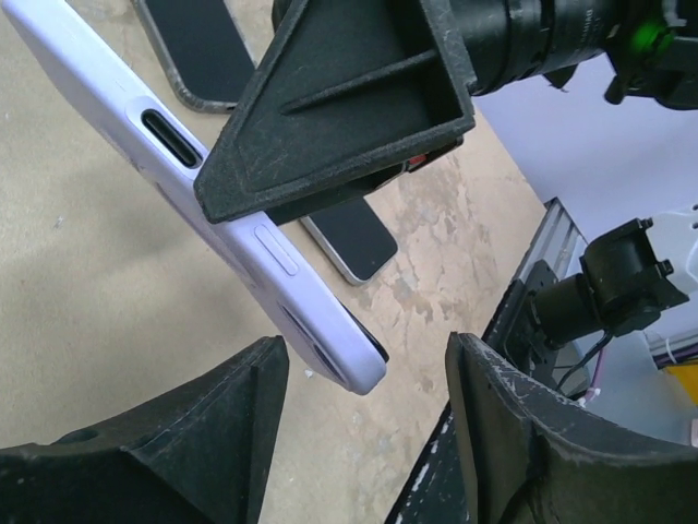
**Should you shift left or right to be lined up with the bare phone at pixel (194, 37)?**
left

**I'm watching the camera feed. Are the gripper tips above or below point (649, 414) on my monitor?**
above

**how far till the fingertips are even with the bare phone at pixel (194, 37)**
0.255m

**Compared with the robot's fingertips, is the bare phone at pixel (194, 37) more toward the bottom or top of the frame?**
top

